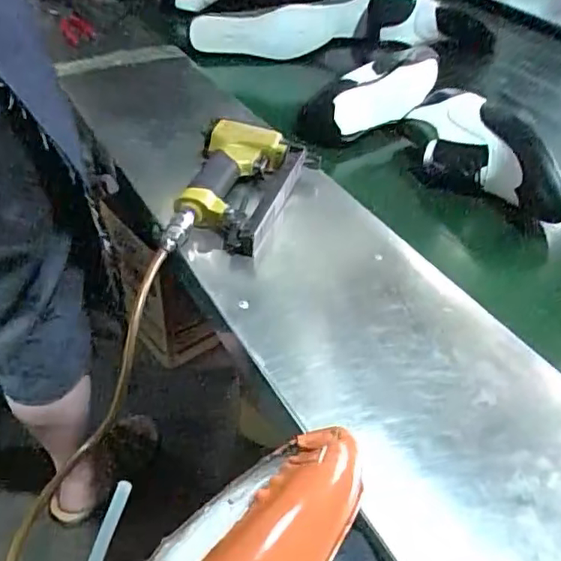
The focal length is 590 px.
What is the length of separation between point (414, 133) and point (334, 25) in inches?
16.23

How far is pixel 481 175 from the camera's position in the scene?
0.76 m

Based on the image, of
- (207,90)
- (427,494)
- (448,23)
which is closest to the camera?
(427,494)

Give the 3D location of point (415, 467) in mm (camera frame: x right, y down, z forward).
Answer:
(98, 136, 428)

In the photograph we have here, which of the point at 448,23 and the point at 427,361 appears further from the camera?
the point at 448,23

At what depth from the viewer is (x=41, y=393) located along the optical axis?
2.863ft

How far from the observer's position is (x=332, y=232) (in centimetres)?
64.7

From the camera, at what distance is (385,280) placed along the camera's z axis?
22.68 inches

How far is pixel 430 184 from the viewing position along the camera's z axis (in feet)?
2.66

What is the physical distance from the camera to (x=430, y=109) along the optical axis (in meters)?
0.83

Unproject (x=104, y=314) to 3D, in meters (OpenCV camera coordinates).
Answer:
(-0.264, 0.051, 0.885)

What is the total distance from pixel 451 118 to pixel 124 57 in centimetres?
58.3

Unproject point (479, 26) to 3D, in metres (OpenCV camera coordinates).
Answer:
(0.400, -0.510, 1.185)

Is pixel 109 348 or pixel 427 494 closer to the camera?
pixel 427 494

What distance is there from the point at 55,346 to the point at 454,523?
65.2 centimetres

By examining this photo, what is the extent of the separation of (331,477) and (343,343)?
28.0 cm

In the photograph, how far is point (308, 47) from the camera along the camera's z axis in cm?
113.5

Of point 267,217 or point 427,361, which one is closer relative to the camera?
point 427,361

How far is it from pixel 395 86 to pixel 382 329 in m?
0.53

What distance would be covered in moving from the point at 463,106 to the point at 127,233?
48.1cm

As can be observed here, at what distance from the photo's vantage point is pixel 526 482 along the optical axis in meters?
0.42

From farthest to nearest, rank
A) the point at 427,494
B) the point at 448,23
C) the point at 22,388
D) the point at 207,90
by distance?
the point at 448,23 > the point at 207,90 > the point at 22,388 > the point at 427,494

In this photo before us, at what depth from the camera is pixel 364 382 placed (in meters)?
0.48
